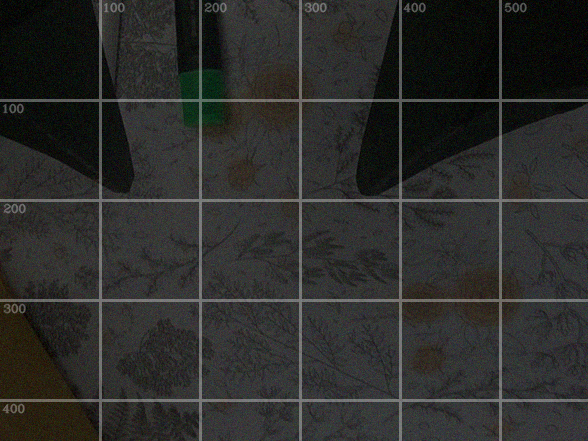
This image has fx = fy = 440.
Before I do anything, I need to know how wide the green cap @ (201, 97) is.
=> 0.025 m
